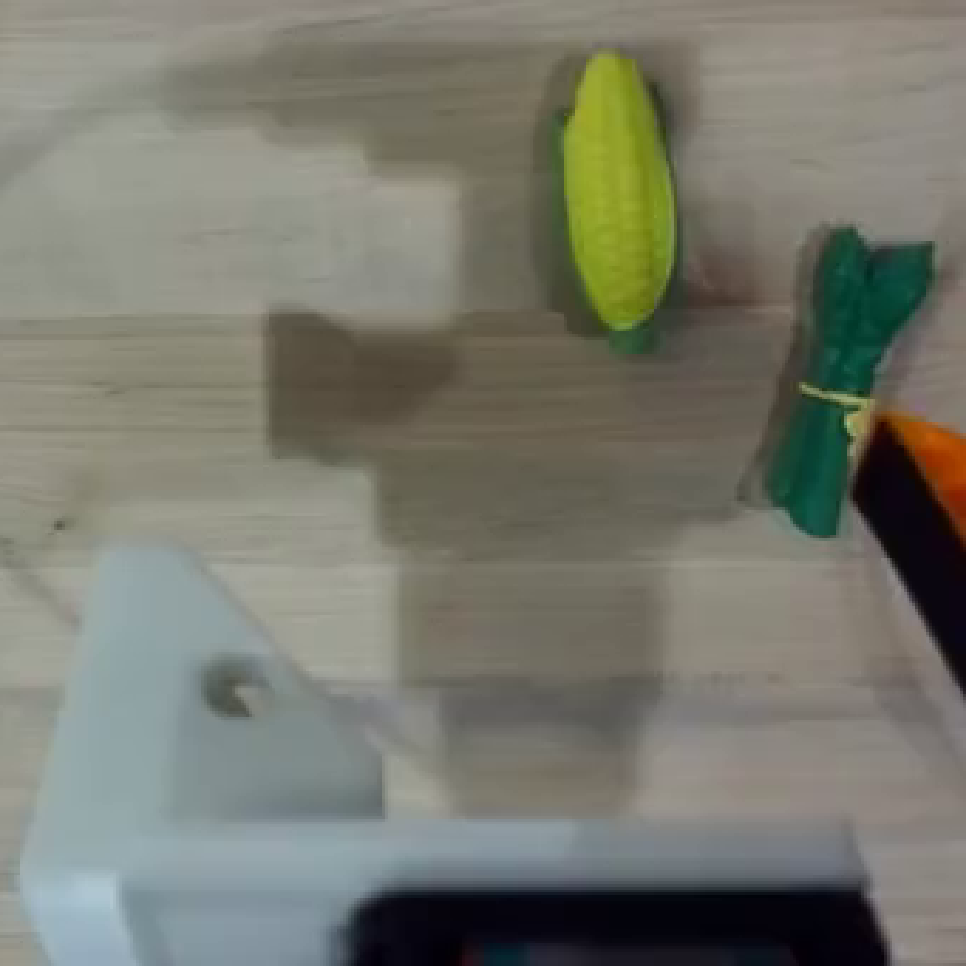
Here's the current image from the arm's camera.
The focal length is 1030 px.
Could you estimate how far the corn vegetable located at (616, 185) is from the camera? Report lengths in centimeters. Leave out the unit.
33.0
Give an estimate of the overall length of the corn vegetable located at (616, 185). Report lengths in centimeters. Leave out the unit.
10.0
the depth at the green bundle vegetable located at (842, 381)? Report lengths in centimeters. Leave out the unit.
35.3
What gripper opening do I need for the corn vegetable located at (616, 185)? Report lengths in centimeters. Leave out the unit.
3.6
